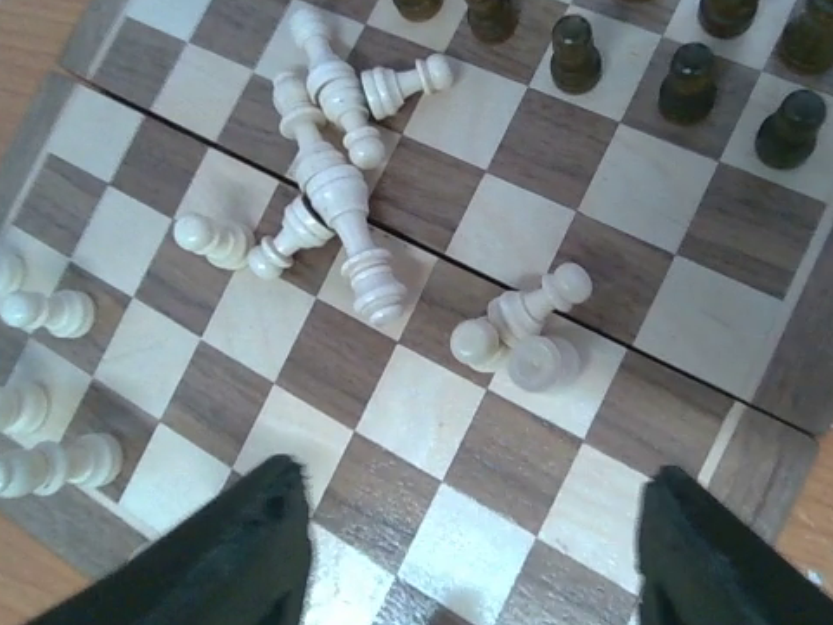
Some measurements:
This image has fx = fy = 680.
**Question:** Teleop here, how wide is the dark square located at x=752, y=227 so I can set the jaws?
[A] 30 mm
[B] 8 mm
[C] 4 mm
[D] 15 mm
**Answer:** A

